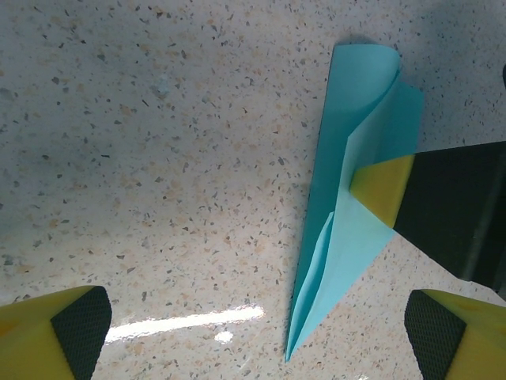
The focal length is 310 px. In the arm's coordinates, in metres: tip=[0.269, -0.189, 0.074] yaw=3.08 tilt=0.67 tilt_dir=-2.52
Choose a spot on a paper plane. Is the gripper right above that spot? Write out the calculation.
Paper plane: pixel (340, 237)
Going straight down, the gripper lands at: (187, 252)
Gap right in the picture ≈ 0.093 m
Gap up in the picture ≈ -0.001 m
Picture right, in the arm's axes = (cos(yaw), sin(yaw)) = (cos(3.08), sin(3.08)) = (-0.998, 0.062)
Picture up, in the arm's axes = (-sin(yaw), cos(yaw)) = (-0.062, -0.998)
Move = gap right × picture right + gap up × picture up = 0.093 × (-0.998, 0.062) + (-0.001) × (-0.062, -0.998) = (-0.093, 0.007) m
Target = tip + move = (0.269, -0.189) + (-0.093, 0.007) = (0.176, -0.182) m
Distance to move = √((-0.093)² + 0.007²) = 0.093 m
Lined up (within 0.02 m)? 0.093 ≥ 0.02, so no
